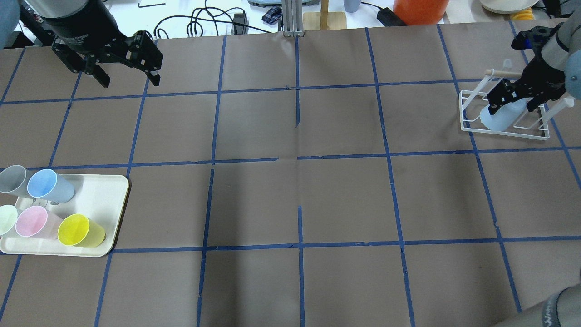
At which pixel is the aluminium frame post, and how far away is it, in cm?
(292, 10), 97.2 cm
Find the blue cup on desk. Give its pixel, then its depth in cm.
(350, 6), 117.8 cm
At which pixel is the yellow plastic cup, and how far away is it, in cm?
(76, 229), 79.2 cm
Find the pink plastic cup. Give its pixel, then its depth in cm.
(33, 221), 80.3 cm
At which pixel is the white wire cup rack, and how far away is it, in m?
(470, 101), 0.884 m
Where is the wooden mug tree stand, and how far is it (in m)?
(325, 19), 1.150 m
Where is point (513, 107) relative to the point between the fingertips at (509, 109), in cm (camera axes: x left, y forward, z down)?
0.0, -1.4, -0.2
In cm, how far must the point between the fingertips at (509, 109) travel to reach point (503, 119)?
2.7
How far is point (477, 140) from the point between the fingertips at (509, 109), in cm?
14.1
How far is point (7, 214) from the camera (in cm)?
80.6
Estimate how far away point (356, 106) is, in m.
0.943
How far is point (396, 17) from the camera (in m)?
1.150
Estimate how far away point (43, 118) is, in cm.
99.1
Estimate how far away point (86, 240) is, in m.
0.754
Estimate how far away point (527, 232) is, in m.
0.771
